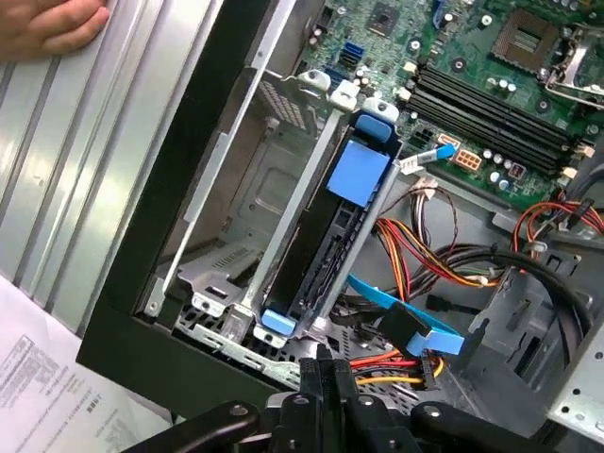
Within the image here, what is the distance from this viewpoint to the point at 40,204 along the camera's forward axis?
0.356 meters

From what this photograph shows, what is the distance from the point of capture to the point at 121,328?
17.7 centimetres

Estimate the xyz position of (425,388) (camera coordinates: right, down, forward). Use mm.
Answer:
(55, 71, 167)

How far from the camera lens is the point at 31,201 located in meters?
0.358

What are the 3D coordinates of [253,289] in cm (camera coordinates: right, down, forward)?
(-2.5, 2.9, 18.9)

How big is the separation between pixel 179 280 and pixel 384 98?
219mm

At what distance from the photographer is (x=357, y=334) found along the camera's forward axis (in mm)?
276

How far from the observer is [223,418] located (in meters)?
0.101

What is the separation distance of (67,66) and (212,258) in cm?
25.1

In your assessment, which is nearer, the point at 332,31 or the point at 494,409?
the point at 494,409

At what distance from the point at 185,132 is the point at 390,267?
8.85 inches

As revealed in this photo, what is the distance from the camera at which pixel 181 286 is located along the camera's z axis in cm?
18.0

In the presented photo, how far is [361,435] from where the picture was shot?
3.69 inches

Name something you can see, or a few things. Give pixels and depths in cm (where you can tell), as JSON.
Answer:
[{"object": "blue data cable", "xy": [406, 321]}, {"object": "disk", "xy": [332, 253], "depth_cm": 18.5}]

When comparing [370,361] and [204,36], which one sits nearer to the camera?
[370,361]

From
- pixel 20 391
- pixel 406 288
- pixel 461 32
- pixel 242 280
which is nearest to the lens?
pixel 242 280

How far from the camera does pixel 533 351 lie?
0.317 metres

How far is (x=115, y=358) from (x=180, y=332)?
33 millimetres
